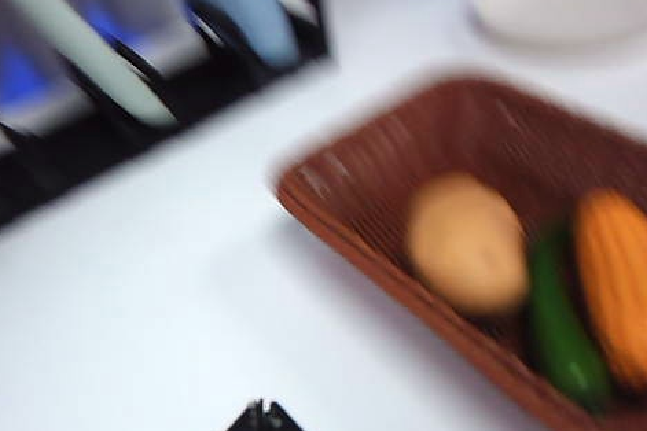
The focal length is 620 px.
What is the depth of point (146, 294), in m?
0.484
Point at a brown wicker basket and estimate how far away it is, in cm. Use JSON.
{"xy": [530, 148], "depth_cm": 45.5}
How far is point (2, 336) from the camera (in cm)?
48.3
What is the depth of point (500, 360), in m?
0.302
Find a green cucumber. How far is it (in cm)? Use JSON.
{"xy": [566, 354], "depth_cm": 32.2}
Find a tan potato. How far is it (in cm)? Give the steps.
Pixel: (466, 245)
Edges: (408, 252), (523, 238)
Size in the image = sqrt((523 - 408)^2 + (252 - 238)^2) = 116 px
Real size: about 6.6 cm
Distance from the camera = focal length * real size / size in the image = 620 * 6.6 / 116 = 35.3 cm
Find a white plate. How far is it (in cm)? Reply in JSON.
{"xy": [543, 7], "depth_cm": 66.3}
